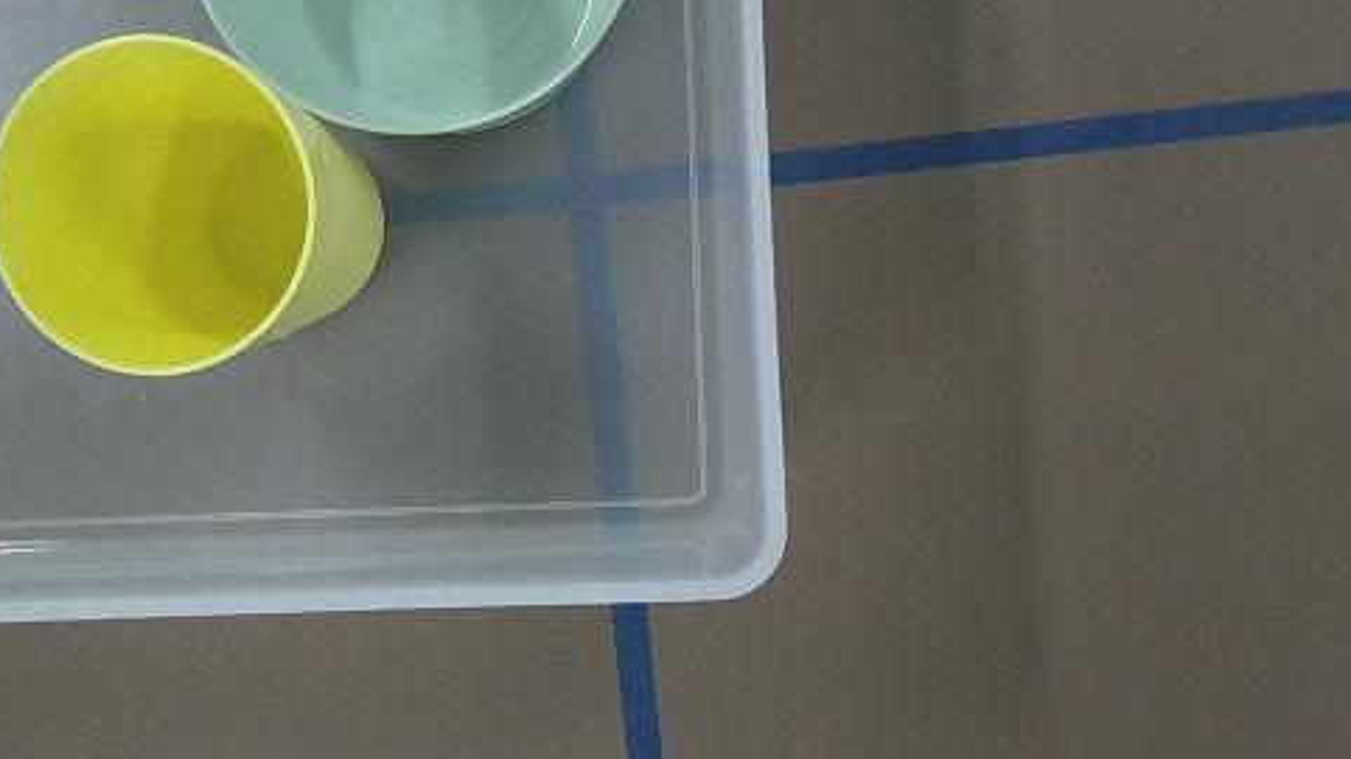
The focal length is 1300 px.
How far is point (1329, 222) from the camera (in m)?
0.383
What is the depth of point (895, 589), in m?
0.376
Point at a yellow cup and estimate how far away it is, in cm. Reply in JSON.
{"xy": [180, 217], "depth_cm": 36.5}
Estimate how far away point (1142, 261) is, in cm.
38.2
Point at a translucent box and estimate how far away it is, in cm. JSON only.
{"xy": [533, 418], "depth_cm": 37.7}
